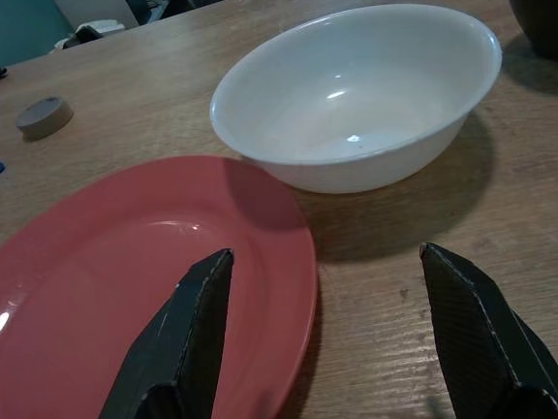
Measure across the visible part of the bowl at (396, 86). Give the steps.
Actual span ≈ 14.1 cm
Edge pixels: (227, 143), (500, 52)
Span in pixels = √((500 − 227)² + (143 − 52)²) = 288 px
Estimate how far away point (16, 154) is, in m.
0.384
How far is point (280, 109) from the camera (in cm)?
26.3
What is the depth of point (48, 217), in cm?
26.1
